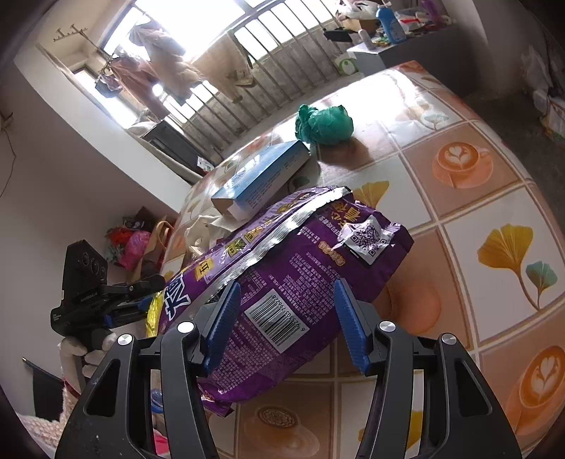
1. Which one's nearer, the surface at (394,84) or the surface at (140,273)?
The surface at (394,84)
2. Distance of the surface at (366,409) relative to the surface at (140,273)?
130.1 cm
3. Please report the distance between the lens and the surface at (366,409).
10.2 cm
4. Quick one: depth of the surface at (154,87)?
137.6 cm
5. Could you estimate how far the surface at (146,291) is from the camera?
18.9 cm
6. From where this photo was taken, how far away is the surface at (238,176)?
27.7 cm
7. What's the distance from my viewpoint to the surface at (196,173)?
149.9 cm
